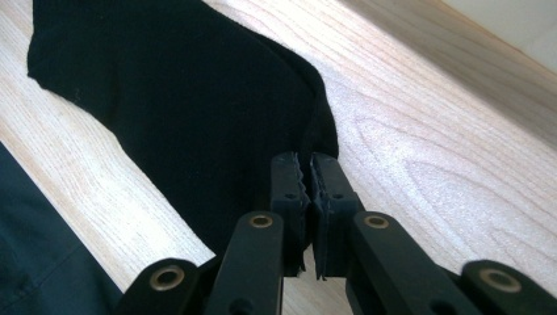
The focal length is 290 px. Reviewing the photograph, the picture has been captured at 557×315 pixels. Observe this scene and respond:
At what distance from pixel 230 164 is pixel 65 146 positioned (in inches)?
4.04

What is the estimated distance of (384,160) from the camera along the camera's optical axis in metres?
0.12

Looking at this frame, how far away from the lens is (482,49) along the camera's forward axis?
0.390 ft

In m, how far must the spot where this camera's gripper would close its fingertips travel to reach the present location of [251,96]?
0.04

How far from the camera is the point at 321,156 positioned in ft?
0.32

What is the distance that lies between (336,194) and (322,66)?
0.256 ft

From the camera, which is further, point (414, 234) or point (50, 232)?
point (50, 232)

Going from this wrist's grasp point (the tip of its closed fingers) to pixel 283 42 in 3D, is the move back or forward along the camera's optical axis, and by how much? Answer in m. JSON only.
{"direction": "forward", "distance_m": 0.022}

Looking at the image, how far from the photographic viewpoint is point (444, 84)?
0.12 meters

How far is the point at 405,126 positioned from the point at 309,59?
0.170 ft

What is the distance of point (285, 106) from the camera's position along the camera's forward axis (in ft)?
0.36

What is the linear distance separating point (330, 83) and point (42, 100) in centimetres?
15.9

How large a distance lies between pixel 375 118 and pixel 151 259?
12.2 centimetres

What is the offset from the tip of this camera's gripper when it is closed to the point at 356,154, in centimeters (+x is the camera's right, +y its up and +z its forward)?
(2.5, 0.8, 1.1)

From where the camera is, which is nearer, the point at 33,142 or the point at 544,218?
the point at 544,218

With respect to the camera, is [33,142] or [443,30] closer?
[443,30]

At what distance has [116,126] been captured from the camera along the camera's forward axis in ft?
0.45

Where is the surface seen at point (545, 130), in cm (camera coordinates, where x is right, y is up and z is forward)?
(10.5, 1.0, 11.1)

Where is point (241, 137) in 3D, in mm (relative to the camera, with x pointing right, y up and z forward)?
(-15, 8, 116)

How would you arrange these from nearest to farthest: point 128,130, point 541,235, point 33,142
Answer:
point 541,235, point 128,130, point 33,142

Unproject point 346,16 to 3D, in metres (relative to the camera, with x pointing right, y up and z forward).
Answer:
(0.032, 0.065, 0.132)

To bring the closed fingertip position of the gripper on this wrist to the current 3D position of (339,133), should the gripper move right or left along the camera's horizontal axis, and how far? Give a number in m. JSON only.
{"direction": "right", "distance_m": 0.018}

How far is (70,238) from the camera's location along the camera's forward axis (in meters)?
0.19

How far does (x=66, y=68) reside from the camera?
0.15 metres

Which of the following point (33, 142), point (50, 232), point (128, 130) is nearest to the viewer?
point (128, 130)

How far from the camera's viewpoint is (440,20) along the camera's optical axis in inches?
4.86

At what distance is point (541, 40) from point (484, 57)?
19mm
